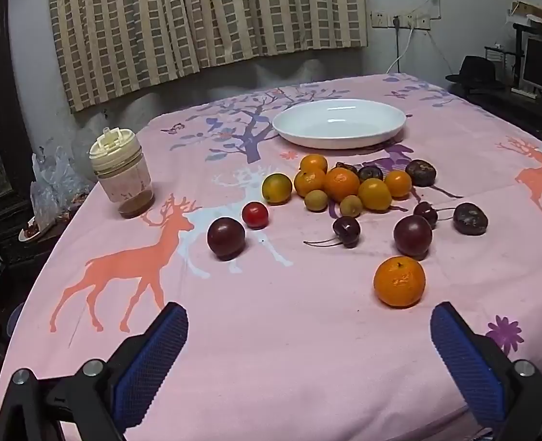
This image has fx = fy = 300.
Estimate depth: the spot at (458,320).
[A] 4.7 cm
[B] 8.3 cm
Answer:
B
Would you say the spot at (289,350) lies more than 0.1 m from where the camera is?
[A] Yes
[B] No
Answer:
A
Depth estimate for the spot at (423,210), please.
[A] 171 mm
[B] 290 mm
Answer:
B
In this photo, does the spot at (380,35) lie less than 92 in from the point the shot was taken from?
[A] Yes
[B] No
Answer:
A
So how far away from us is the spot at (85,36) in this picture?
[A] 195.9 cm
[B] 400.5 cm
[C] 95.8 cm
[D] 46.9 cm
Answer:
C
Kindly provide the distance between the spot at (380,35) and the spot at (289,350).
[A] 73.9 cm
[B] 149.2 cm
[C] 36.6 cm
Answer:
B
